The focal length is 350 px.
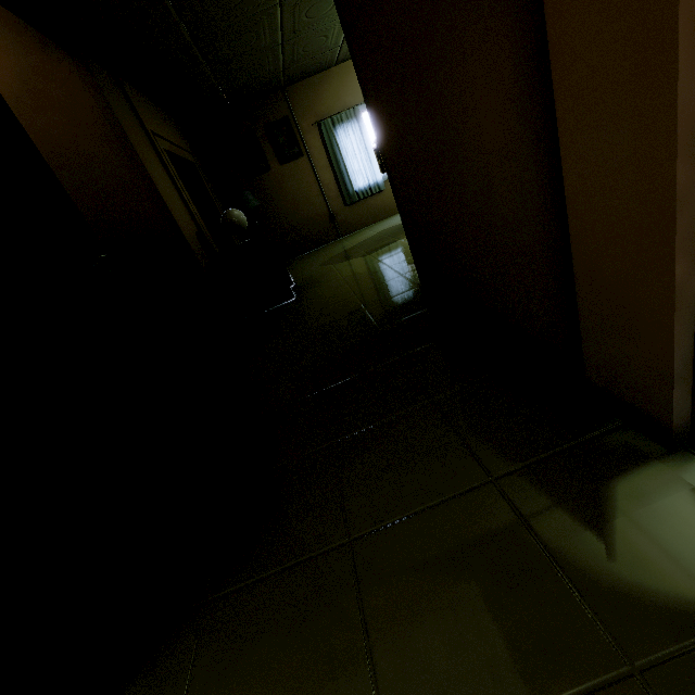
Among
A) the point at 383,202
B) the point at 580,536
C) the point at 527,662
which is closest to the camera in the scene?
the point at 527,662

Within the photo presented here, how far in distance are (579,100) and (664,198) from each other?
0.98ft

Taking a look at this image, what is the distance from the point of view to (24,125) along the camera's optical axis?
316 centimetres

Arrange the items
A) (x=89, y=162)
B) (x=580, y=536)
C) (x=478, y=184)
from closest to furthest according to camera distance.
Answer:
(x=580, y=536)
(x=478, y=184)
(x=89, y=162)

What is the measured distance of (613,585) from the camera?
773 millimetres

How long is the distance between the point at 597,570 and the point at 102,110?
181 inches

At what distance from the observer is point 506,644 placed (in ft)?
2.48

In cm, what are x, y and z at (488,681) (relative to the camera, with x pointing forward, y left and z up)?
(72, -29, -69)

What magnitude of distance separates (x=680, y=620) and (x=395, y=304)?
90.2 inches

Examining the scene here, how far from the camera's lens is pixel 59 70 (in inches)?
120

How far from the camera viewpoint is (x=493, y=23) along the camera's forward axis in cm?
102

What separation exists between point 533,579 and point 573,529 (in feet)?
0.57

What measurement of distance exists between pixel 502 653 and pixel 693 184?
1.04 meters

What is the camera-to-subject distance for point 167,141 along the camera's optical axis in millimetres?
4621

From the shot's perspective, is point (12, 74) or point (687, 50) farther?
point (12, 74)

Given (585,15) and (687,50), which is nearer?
(687,50)

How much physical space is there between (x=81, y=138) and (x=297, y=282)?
106 inches

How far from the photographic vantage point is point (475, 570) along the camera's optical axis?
35.6 inches

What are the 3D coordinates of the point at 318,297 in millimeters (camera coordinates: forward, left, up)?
(3891, 322, 565)

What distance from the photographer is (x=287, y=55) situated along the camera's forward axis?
5.00 m

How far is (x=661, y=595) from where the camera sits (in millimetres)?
729

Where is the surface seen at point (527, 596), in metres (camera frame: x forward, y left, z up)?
(0.81, -0.42, -0.58)
